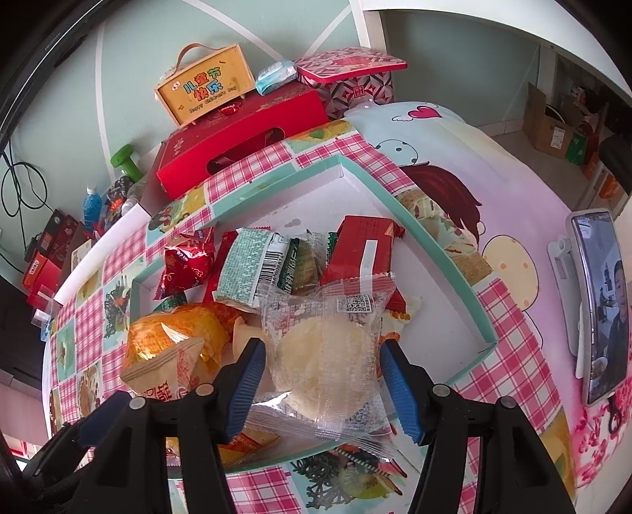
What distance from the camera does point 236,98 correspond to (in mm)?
429

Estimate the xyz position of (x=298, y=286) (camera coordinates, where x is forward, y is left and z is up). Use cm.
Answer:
(17.3, 1.6, -0.5)

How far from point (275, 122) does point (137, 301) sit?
0.357m

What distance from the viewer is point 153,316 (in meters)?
0.146

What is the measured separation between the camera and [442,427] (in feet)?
0.186

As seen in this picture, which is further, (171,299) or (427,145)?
(427,145)

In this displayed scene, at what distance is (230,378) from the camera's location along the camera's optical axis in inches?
3.34

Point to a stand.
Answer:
(563,280)

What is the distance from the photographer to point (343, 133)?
27.9 centimetres

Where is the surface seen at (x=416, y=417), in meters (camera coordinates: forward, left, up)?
(0.066, -0.032, -0.046)

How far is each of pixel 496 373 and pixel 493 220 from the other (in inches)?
5.31

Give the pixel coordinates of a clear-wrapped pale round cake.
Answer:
[323,356]

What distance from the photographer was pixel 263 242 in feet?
0.557

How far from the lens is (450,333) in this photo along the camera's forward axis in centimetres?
15.3

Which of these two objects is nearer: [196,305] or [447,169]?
[196,305]

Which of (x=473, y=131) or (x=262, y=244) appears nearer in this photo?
(x=262, y=244)

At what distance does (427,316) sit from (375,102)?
47.6cm

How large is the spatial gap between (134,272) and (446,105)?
105.3 centimetres

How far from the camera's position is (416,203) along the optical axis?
209 millimetres
